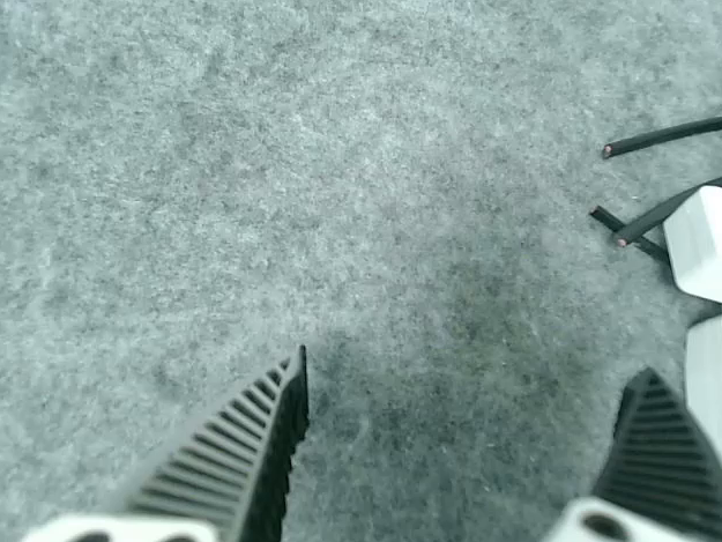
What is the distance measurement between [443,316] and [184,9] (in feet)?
0.434

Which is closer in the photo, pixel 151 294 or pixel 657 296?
pixel 151 294

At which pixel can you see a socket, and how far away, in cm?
(704, 242), 16.0 cm

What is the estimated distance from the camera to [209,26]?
0.573 ft

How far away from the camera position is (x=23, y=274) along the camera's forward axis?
15.1 cm

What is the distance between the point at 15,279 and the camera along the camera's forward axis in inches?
5.92

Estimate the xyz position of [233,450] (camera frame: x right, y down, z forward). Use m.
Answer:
(-0.022, 0.031, 0.090)

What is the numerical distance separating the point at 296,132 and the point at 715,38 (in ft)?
0.557

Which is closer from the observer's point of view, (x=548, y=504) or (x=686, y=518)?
(x=686, y=518)

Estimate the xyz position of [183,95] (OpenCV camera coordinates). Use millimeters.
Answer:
(-57, -56, 168)

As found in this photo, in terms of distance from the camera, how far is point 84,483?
0.461 feet

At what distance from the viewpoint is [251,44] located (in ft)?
0.574

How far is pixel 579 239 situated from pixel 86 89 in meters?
0.167

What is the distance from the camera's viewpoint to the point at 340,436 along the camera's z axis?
0.153m

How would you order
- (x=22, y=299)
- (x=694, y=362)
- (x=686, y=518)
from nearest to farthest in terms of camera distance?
(x=686, y=518)
(x=22, y=299)
(x=694, y=362)

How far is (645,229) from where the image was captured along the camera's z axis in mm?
173

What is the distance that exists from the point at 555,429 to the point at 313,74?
0.454 feet

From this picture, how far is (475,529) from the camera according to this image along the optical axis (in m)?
0.153
